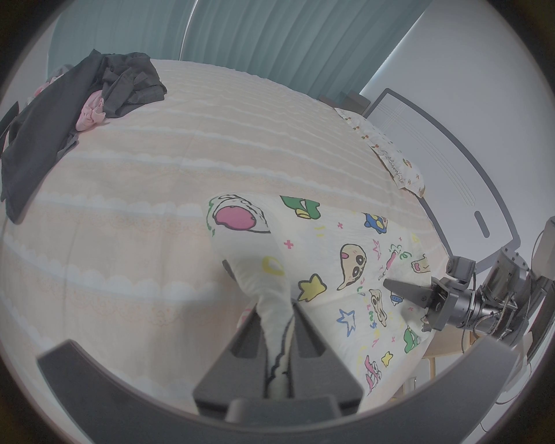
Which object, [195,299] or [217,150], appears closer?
[195,299]

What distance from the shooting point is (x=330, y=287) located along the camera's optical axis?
107 millimetres

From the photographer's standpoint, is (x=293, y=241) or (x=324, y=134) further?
(x=324, y=134)

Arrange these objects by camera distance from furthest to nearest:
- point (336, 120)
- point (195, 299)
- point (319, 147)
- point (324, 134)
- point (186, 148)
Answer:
point (336, 120)
point (324, 134)
point (319, 147)
point (186, 148)
point (195, 299)

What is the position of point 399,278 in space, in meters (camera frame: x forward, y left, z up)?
(0.161, -0.168, -0.078)

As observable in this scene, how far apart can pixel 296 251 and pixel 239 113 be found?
0.350m

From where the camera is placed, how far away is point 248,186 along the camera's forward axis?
18.8 centimetres

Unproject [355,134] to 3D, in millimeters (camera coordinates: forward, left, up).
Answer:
(709, -445, 490)

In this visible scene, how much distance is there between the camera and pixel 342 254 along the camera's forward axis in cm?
12.2

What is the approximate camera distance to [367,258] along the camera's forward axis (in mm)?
136

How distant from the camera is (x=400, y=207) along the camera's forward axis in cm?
41.8

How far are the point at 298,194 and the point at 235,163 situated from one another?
0.333 feet

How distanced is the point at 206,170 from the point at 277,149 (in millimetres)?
147

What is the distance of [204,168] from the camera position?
0.176m

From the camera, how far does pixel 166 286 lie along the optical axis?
9.8 cm

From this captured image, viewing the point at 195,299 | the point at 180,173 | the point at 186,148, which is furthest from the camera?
the point at 186,148

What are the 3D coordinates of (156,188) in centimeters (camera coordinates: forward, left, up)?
(13.6, 13.2, 3.7)

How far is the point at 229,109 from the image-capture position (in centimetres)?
29.2

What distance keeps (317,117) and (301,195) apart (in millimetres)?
560

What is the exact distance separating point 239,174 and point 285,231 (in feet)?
0.404

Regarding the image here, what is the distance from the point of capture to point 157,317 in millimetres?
83

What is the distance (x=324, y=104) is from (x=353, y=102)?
53.4 cm
